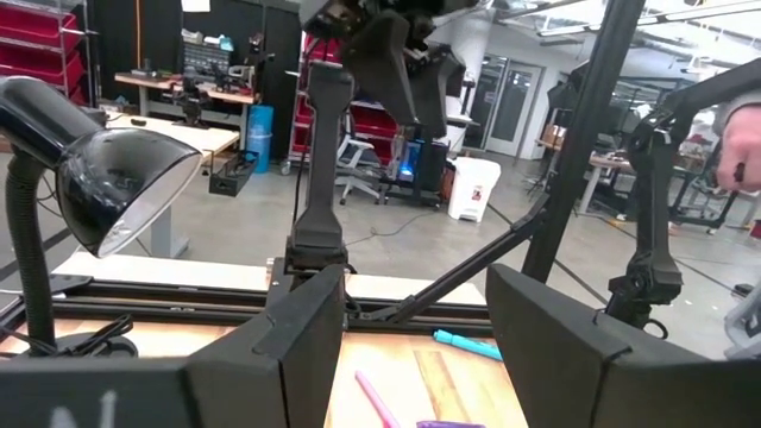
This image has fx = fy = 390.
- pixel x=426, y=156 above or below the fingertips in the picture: above
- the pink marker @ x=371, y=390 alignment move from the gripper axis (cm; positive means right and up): -2.7, -32.4
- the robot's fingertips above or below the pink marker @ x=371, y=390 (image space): above
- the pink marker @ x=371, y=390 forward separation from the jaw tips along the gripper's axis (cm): 29.3
